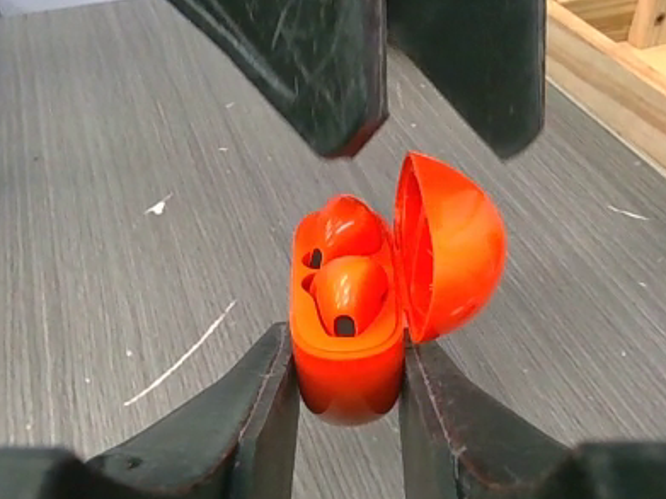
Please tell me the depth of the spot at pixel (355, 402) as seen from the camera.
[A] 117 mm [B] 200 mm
[A] 117 mm
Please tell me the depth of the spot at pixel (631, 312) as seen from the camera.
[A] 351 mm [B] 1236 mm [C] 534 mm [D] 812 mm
[A] 351 mm
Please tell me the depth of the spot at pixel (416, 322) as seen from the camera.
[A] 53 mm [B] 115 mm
[B] 115 mm
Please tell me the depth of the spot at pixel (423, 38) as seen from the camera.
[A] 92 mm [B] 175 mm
[B] 175 mm
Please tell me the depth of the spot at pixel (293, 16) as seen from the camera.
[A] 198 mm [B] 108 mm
[B] 108 mm
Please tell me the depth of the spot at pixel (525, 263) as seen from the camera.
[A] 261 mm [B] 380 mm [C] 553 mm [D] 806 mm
[B] 380 mm
